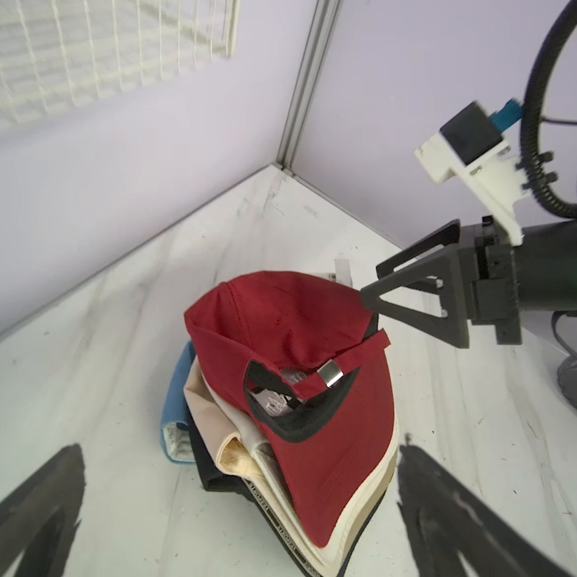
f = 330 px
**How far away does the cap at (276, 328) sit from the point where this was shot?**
34 centimeters

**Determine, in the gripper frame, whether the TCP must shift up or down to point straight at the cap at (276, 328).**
Down

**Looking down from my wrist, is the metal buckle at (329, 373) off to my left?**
No

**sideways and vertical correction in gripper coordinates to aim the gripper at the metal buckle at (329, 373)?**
Right by 8 centimeters, then down by 13 centimeters

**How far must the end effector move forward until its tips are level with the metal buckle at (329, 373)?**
19 centimeters

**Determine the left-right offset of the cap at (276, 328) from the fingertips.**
Right by 3 centimeters

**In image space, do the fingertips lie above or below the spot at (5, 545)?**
Above

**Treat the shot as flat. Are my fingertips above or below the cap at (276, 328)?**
Below

